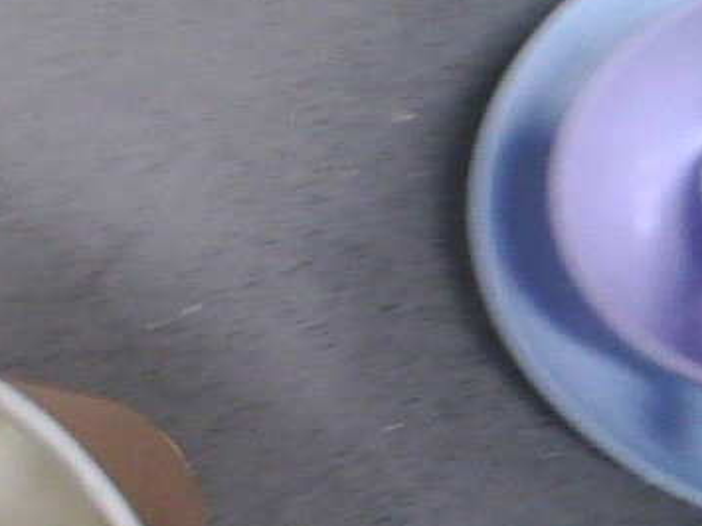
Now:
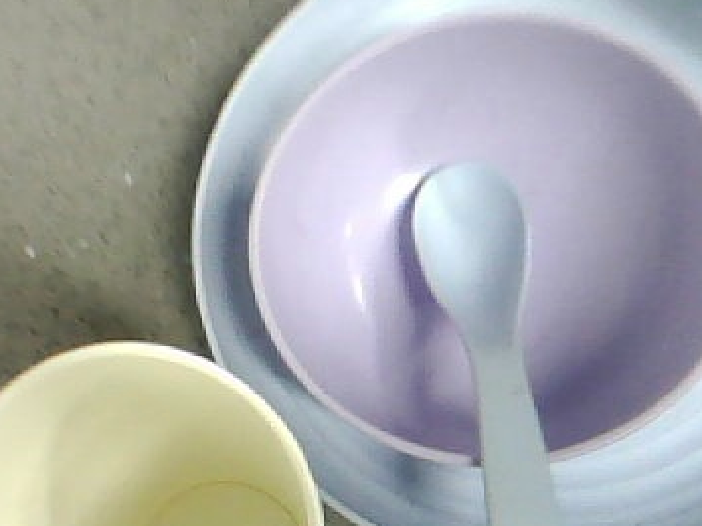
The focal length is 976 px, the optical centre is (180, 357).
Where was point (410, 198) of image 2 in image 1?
[699, 163]
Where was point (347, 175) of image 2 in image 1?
[637, 124]
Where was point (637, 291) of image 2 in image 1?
out of view
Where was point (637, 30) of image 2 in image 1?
out of view
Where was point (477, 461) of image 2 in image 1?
out of view
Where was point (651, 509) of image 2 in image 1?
out of view
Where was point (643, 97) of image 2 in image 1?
out of view
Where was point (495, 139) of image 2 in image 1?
out of view
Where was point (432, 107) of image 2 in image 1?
out of view
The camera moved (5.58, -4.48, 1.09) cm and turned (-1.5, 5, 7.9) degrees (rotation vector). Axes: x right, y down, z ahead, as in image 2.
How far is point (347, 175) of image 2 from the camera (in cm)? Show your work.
In image 1: (637, 124)
Lens distortion: small
With the camera's turn undone = (637, 124) rotated by (1.5, -5, -7.9) degrees = (504, 52)
Disparity in x = 504 - 347 = 157 px
Pixels from centre = 504 - 180 = 324 px
Depth = (focal length * move right - pixels from centre * move ahead) / disparity = (976 * 5.58 - 324 * 1.09) / 157 = (5446.08 - 353.16) / 157 = 5092.92 / 157 = 32.4 cm
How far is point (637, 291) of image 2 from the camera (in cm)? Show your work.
In image 1: out of view, so can't triangulate
Depth by eye ~ 29.2 cm
